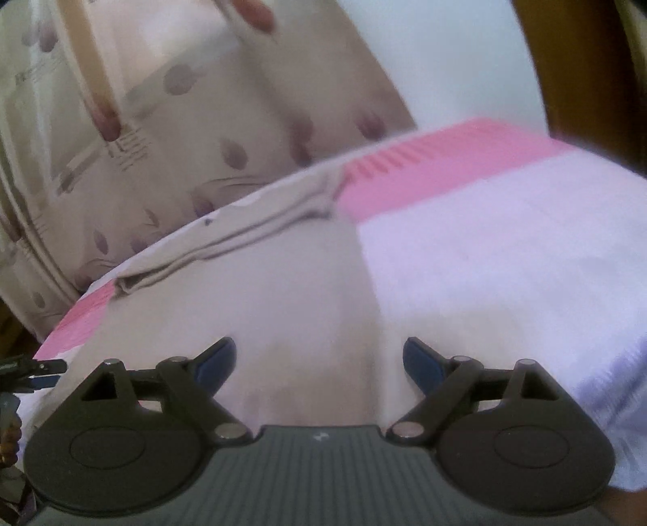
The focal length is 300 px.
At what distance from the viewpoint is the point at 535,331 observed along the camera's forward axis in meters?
0.13

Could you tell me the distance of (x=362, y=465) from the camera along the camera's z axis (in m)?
0.05

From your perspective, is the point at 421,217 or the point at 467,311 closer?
the point at 467,311

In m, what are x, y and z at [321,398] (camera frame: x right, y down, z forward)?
(0.001, 0.072, 0.159)

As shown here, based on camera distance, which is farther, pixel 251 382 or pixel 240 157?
pixel 240 157

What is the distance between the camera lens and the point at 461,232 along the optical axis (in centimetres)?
23.1

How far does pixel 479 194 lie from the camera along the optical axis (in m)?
0.27

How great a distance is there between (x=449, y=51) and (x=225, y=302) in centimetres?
67.8

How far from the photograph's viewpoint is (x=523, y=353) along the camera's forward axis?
126 mm

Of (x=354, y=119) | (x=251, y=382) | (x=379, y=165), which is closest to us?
(x=251, y=382)

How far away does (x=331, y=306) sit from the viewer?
22.0 cm

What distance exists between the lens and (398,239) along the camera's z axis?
0.26 meters

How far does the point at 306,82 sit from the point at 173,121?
31.9 centimetres

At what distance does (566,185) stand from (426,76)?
1.530ft

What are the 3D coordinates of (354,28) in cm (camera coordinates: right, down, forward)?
(7.1, -49.5, 47.2)

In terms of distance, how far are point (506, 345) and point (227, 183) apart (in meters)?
0.67

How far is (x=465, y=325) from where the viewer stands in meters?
0.16

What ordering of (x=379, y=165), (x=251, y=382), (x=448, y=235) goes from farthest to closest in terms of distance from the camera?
(x=379, y=165)
(x=448, y=235)
(x=251, y=382)

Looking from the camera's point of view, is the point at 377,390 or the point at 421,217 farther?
the point at 421,217

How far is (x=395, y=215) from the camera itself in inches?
11.85

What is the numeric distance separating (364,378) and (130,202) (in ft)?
2.56

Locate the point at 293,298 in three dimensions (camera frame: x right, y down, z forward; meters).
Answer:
(-0.022, 0.024, 0.247)

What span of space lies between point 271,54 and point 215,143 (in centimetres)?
24.0
